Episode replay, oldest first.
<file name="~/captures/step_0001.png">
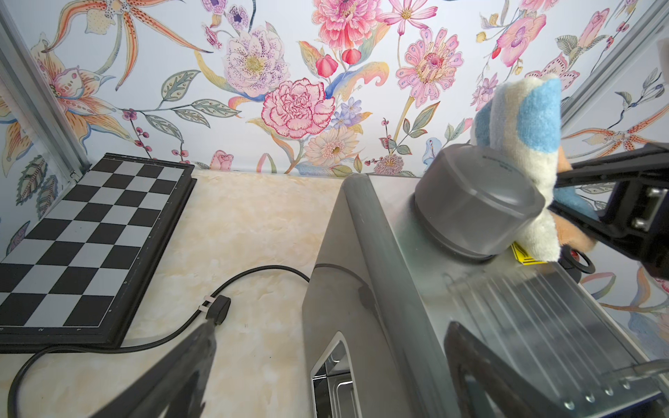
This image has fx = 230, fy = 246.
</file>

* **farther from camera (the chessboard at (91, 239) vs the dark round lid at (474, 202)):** The chessboard
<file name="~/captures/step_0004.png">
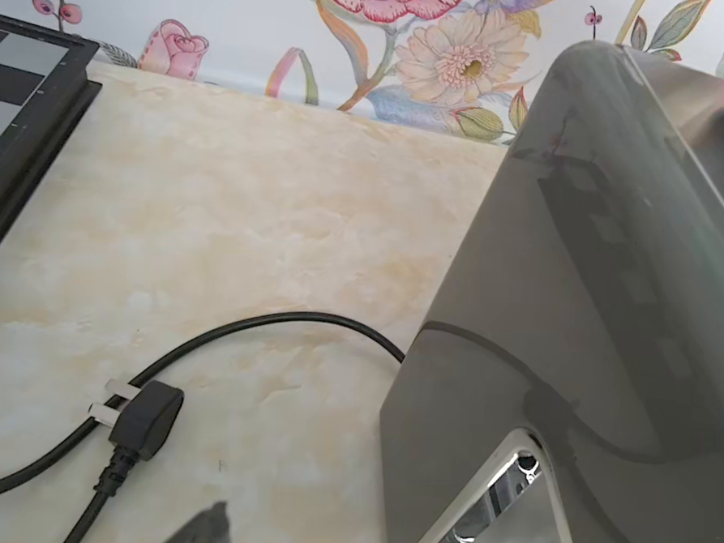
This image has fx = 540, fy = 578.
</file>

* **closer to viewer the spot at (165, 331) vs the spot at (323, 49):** The spot at (165, 331)
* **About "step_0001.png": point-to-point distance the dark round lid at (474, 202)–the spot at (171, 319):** 392 millimetres
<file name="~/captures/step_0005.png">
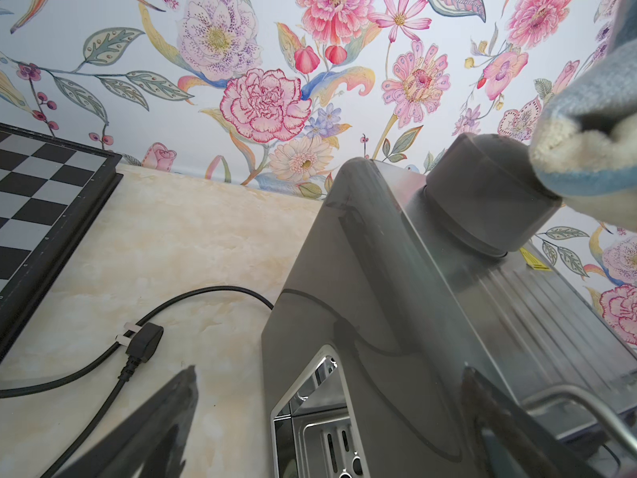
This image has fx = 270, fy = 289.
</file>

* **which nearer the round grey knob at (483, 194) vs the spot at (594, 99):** The spot at (594, 99)
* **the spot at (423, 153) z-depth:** 648 millimetres
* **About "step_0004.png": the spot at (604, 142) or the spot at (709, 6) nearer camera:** The spot at (604, 142)
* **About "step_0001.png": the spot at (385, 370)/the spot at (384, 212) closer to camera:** The spot at (385, 370)
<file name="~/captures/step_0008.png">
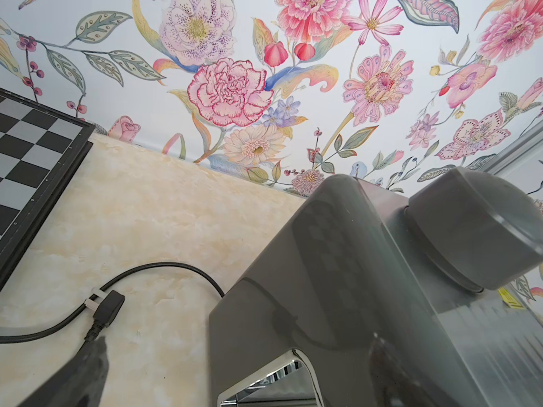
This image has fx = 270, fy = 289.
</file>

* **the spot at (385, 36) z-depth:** 501 millimetres
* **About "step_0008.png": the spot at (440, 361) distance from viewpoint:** 125 millimetres
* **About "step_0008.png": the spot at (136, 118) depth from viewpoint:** 485 millimetres
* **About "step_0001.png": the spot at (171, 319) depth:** 327 millimetres
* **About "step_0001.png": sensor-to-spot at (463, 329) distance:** 89 millimetres
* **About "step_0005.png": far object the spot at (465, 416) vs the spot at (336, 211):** The spot at (336, 211)
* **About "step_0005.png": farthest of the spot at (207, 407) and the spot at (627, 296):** The spot at (627, 296)
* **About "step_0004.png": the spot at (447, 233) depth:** 493 millimetres
